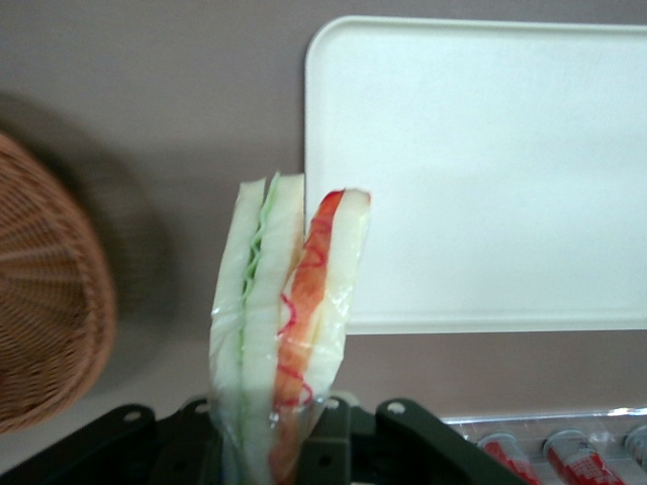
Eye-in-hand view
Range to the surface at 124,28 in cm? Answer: 28.5
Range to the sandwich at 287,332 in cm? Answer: 11.2
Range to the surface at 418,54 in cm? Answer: 30.0
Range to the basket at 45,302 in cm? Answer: 34.5
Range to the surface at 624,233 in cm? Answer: 36.3
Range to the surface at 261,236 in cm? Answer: 13.4
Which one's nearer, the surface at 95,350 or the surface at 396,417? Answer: surface at 396,417
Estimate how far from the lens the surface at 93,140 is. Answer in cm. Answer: 31.1
